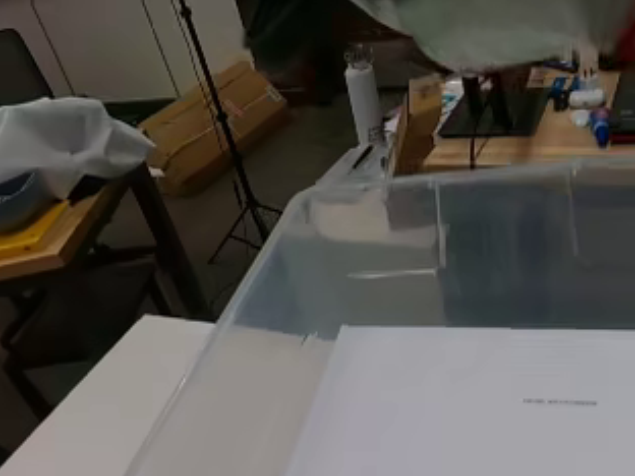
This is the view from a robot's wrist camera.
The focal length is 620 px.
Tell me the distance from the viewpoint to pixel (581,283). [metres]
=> 0.408 metres
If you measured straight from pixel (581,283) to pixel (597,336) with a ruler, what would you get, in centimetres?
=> 7.2 centimetres
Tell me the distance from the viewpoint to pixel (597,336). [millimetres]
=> 343 millimetres
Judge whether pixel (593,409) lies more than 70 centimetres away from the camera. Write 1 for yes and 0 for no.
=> 0
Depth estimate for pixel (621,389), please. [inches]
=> 12.0 inches
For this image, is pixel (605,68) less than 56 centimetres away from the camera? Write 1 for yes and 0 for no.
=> 0
